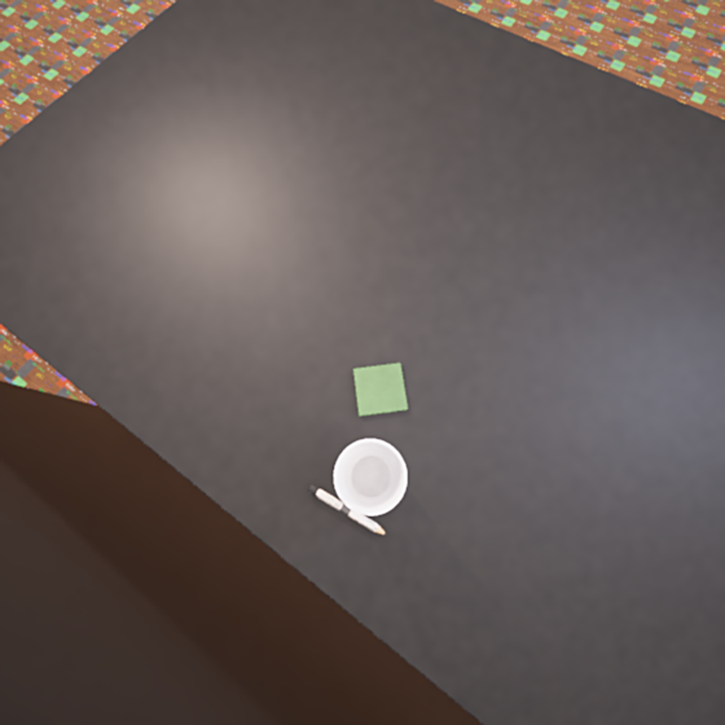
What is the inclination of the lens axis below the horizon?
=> About 73 deg
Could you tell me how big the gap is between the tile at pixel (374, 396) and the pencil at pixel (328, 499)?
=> About 0.122 meters
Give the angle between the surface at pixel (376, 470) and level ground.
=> About 0 deg
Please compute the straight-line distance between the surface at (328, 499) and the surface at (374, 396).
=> About 0.165 meters
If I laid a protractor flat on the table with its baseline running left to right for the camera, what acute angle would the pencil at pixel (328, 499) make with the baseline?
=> About 29 deg
